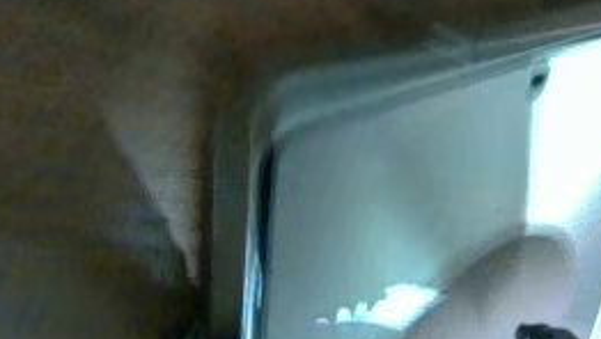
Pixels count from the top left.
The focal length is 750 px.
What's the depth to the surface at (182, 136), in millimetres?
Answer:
84
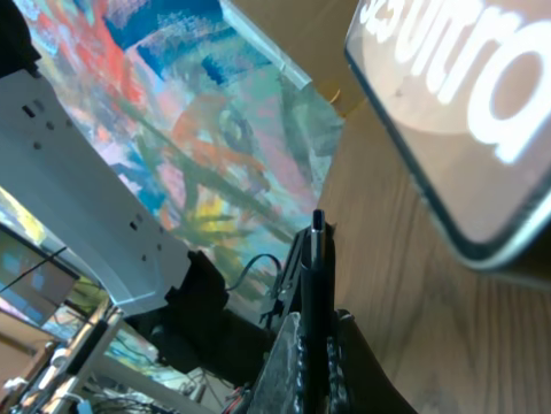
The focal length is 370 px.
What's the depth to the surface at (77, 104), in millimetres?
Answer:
1087
